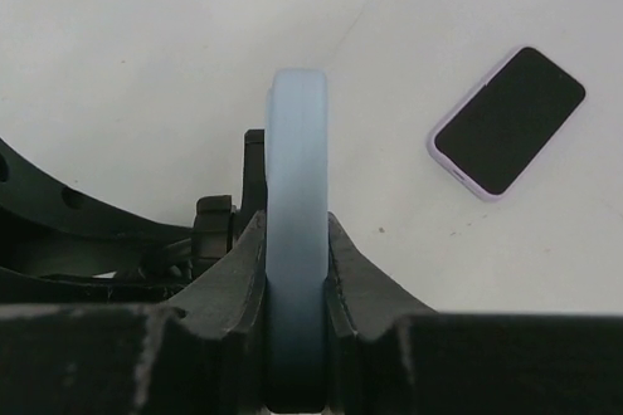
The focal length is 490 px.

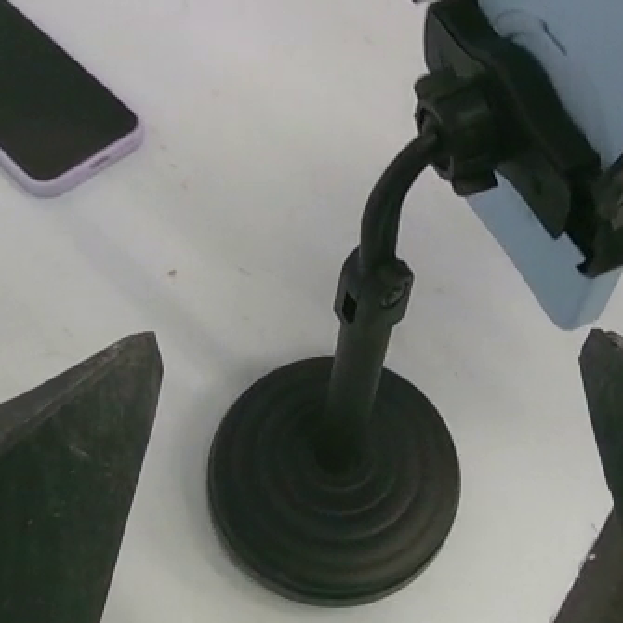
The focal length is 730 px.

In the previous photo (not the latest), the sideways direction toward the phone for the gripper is right.
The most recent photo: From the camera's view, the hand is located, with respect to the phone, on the right.
